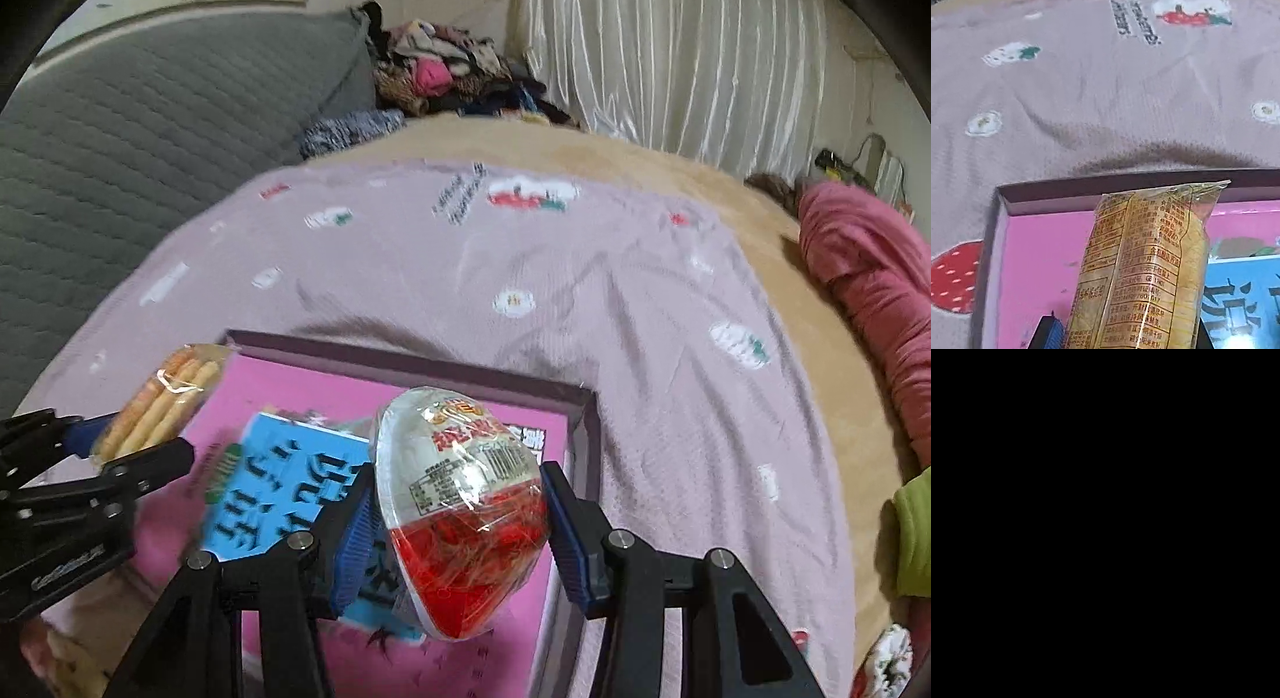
I'm trying to figure out how much farther back the lilac strawberry-print blanket near (1130,85) is than the yellow cracker packet near (1136,294). Any idea? Use a full sentence.
In this image, the lilac strawberry-print blanket near (1130,85) is behind the yellow cracker packet near (1136,294) by roughly 257 millimeters.

Between the point at (1206,156) and the pink tray near (1038,254), which is further from where the shot was taken? Use a full sentence.
Ranking the pink tray near (1038,254) and the point at (1206,156) by depth, the farther comes out as the point at (1206,156).

Give me the range from the camera to the point at (1058,22). Use a full sentence.
Looking through the camera, the point at (1058,22) is about 487 millimeters away.

what is distance between the lilac strawberry-print blanket near (1130,85) and the pink tray near (1038,254)
Use a full sentence.
The 3D distance between the lilac strawberry-print blanket near (1130,85) and the pink tray near (1038,254) comes to 202 millimeters.

Distance of the point at (1058,22) relative to the yellow cracker packet near (1136,294)? Use a full sentence.
Measured in 3D, the distance from the yellow cracker packet near (1136,294) to the point at (1058,22) is 481 millimeters.

If you measured straight from the point at (1132,235) to the point at (1237,106) with a ruler, what would you get? Use a full sentence.
As the crow flies, the point at (1132,235) to the point at (1237,106) is 259 millimeters.

Please verify whether the lens is less than 400 millimeters from the point at (1237,166). Reply YES or NO.
YES

From the camera, how far is the point at (1124,194)? Use a full sentence.
From where the picture was taken, the point at (1124,194) is about 129 millimeters away.

